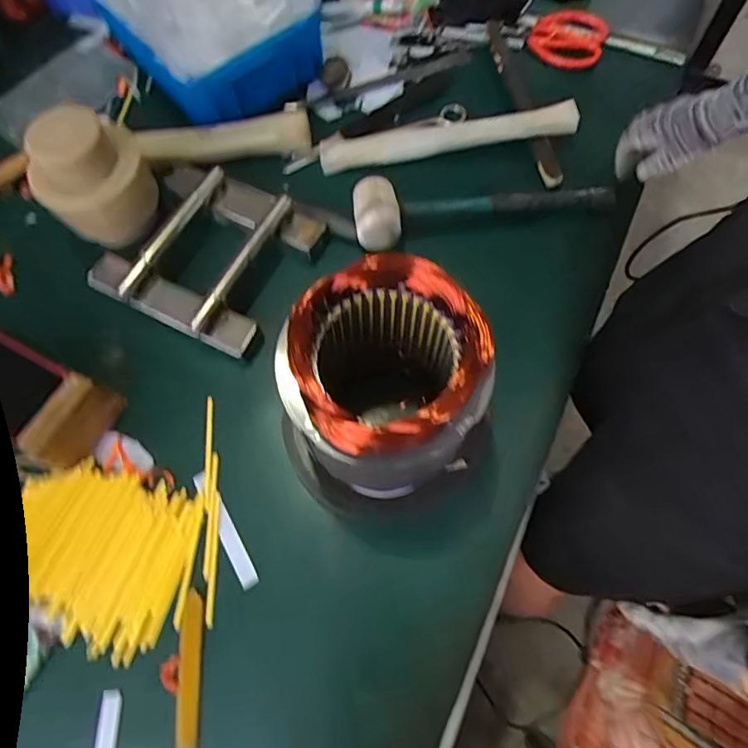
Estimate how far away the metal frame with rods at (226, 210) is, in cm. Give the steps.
Opposite edges: (256, 188), (161, 323)
True span ≈ 18.2 cm
Span in pixels = sqrt((256 - 161)^2 + (323 - 188)^2) = 165 px
Focal length ≈ 510 px
Distance = focal length * true span / span in pixels = 510 * 18.2 / 165 = 56.3 cm
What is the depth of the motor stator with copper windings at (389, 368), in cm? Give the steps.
Opposite edges: (384, 252), (384, 499)
True span ≈ 19.8 cm
Span in pixels = 499 - 252 = 247 px
Distance = focal length * true span / span in pixels = 510 * 19.8 / 247 = 40.9 cm
